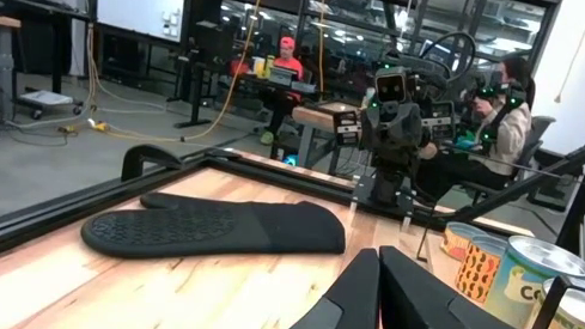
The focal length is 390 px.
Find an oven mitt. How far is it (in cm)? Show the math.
Position in the image: (192, 226)
Opposite edges: (83, 226), (342, 226)
Size in pixels = 342 - 83 = 259 px
Physical size ≈ 33.9 cm
Distance = focal length * physical size / size in pixels = 390 * 33.9 / 259 = 51.0 cm
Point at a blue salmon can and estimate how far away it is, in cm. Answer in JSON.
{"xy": [535, 260], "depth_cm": 30.8}
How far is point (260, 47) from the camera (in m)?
3.76
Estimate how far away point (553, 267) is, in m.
0.30
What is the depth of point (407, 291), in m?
0.08
